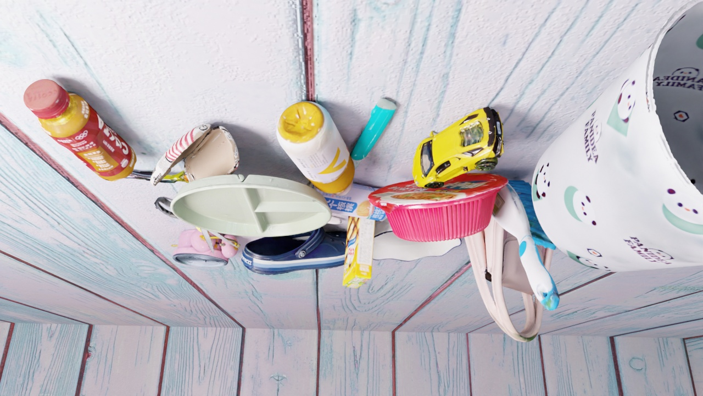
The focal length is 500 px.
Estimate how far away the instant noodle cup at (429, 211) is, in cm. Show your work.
Edges: (369, 200), (507, 182)
Physical span: about 19.5 cm
Apparent span = sqrt((507 - 369)^2 + (200 - 182)^2) = 139 px
Distance = focal length * physical span / apparent span = 500 * 19.5 / 139 = 70.1 cm
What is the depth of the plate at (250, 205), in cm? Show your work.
Edges: (170, 204), (330, 210)
Physical span: about 23.4 cm
Apparent span = sqrt((330 - 170)^2 + (210 - 204)^2) = 160 px
Distance = focal length * physical span / apparent span = 500 * 23.4 / 160 = 73.1 cm
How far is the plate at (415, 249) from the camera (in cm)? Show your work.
Edges: (374, 239), (461, 242)
Physical span: about 17.4 cm
Apparent span = sqrt((461 - 374)^2 + (242 - 239)^2) = 87 px
Distance = focal length * physical span / apparent span = 500 * 17.4 / 87 = 100.0 cm
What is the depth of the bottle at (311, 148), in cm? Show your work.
Edges: (292, 104), (343, 192)
Physical span: about 13.2 cm
Apparent span = sqrt((343 - 292)^2 + (192 - 104)^2) = 102 px
Distance = focal length * physical span / apparent span = 500 * 13.2 / 102 = 64.7 cm
